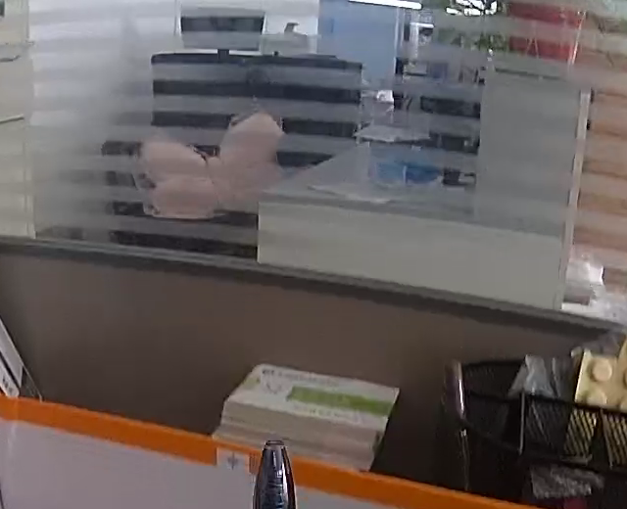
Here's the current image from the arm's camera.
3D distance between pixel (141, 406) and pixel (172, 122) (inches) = 7.8
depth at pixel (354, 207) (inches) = 17.1
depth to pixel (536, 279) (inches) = 16.2
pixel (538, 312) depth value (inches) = 16.1
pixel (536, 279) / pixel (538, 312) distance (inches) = 0.8
